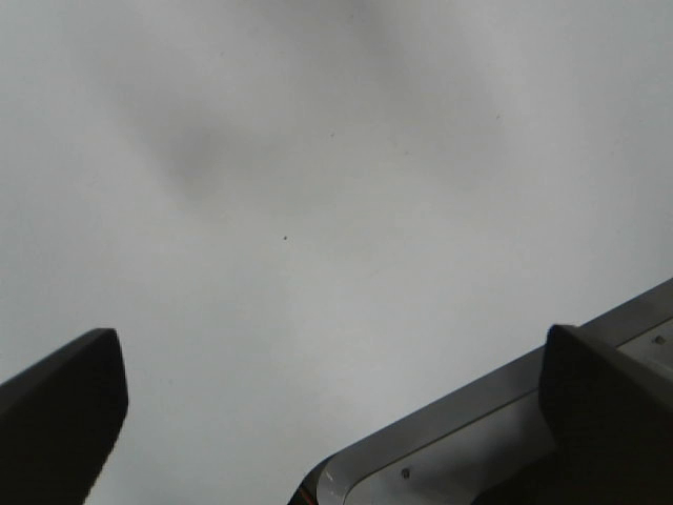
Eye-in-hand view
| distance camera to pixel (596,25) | 257 mm |
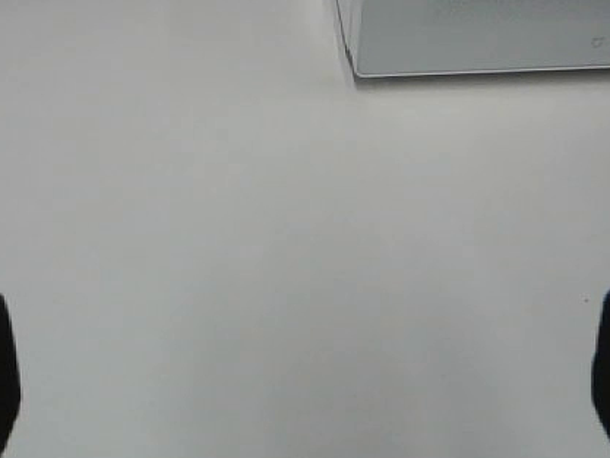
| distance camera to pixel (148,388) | 373 mm |
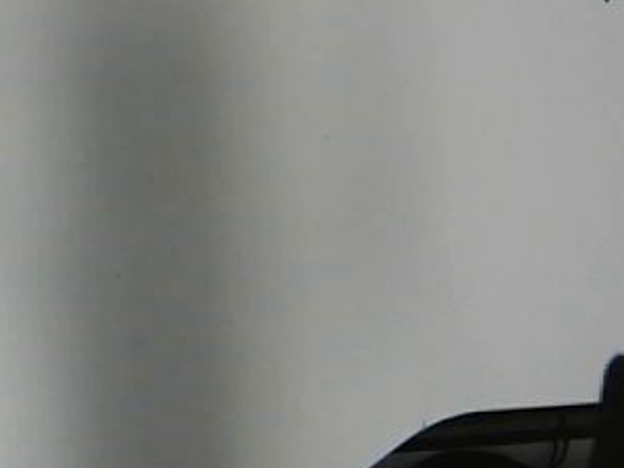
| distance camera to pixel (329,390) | 319 mm |
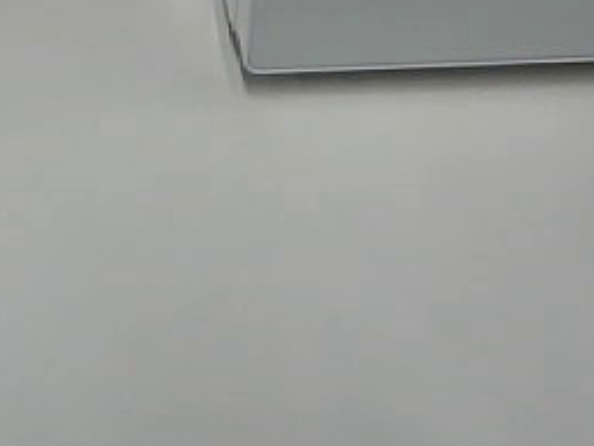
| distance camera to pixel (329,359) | 428 mm |
